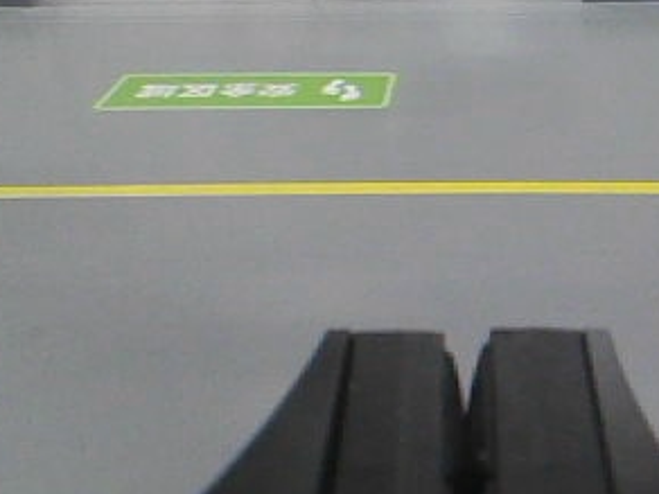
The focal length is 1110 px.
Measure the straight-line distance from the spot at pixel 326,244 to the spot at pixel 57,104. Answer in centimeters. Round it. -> roughly 106 centimeters
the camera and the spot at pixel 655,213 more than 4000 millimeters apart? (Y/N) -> N
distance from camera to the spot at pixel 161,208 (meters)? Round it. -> roughly 2.27 meters
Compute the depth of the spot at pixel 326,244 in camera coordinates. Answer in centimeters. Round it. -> roughly 209 centimeters
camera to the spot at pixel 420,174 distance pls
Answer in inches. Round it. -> roughly 92 inches
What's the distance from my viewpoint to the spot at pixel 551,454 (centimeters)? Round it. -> roughly 12 centimeters
